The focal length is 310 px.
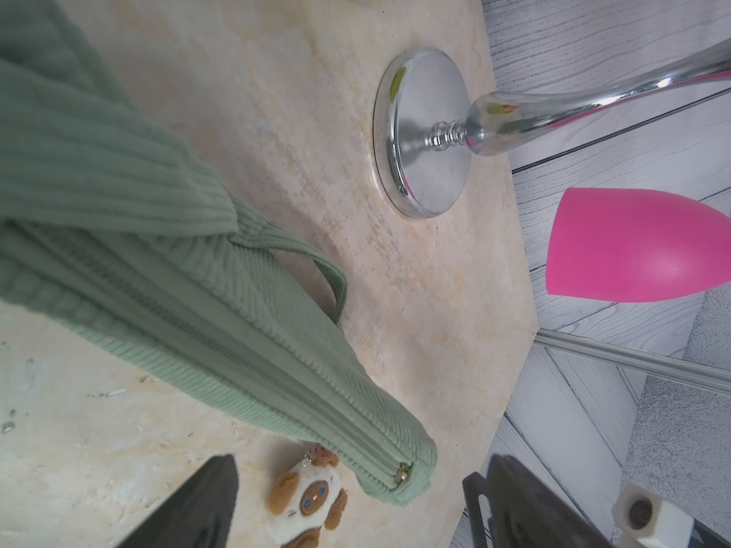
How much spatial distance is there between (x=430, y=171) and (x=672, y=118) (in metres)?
0.312

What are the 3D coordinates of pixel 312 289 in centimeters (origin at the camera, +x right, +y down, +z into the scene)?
(-4.6, 1.3, 26.0)

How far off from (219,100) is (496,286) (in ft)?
1.593

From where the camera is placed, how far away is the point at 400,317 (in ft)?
1.183

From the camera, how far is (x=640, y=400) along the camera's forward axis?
609 millimetres

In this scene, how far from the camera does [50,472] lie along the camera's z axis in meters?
0.153

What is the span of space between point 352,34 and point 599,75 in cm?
31.0

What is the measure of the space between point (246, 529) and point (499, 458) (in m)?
0.260

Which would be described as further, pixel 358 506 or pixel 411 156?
pixel 358 506

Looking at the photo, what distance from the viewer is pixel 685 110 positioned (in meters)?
0.379

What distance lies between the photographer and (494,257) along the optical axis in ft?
1.693

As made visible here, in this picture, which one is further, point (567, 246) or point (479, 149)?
point (479, 149)

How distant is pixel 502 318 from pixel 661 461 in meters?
0.356

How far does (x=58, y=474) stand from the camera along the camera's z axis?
0.155m

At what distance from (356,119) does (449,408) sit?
40.3cm

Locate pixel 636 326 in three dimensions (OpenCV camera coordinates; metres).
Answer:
(0.510, 0.094, 0.601)

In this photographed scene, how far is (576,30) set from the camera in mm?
356

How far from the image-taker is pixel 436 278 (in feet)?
1.328

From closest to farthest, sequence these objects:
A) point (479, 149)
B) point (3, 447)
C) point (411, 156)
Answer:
1. point (3, 447)
2. point (479, 149)
3. point (411, 156)

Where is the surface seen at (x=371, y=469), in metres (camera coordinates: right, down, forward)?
(0.003, 0.112, 0.184)

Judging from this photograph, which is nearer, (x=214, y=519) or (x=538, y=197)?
(x=214, y=519)

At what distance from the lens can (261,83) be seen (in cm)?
20.8

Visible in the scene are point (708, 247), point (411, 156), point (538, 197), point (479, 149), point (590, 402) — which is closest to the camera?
point (708, 247)
